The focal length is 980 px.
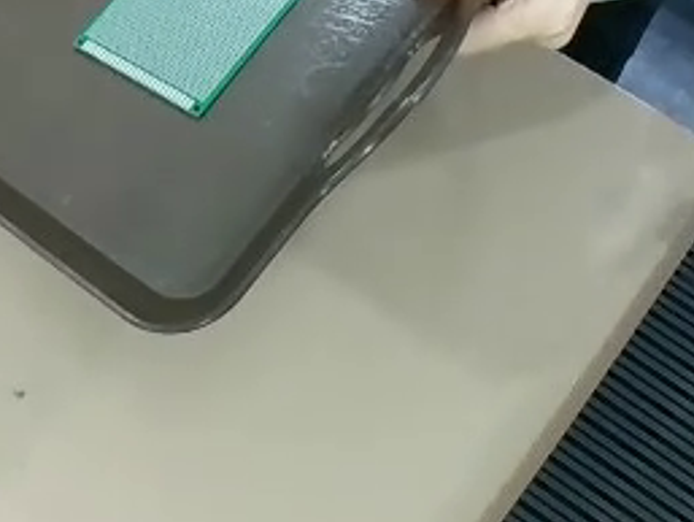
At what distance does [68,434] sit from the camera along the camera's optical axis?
1.987 ft

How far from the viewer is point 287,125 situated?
0.460 meters

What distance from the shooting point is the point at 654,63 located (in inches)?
64.62

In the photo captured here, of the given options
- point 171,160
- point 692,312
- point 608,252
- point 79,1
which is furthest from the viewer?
point 608,252

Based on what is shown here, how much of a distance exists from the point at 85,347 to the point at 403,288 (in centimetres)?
21.2

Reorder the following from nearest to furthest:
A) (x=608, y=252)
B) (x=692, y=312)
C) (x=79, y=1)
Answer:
(x=79, y=1) < (x=692, y=312) < (x=608, y=252)

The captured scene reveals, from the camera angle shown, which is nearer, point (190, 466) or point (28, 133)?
point (28, 133)

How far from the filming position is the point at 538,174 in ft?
2.094

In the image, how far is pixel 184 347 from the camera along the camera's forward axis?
0.618m

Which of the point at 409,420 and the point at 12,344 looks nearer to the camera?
the point at 409,420

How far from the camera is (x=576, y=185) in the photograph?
63.4 cm

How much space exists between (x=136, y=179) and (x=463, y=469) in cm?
26.5

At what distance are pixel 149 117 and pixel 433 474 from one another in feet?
0.889

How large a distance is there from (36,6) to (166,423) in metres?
0.266

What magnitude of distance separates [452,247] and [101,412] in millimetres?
250

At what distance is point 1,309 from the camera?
0.640 meters

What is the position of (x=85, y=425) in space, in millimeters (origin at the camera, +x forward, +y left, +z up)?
(606, 169, -105)

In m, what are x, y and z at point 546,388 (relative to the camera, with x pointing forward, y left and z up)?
(0.589, -0.123, -0.078)

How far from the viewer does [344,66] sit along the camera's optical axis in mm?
470

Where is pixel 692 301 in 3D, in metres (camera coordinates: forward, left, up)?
(0.577, -0.213, -0.024)

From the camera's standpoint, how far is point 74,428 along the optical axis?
607 mm

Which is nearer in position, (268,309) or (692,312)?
(692,312)

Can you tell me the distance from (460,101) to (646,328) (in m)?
0.203
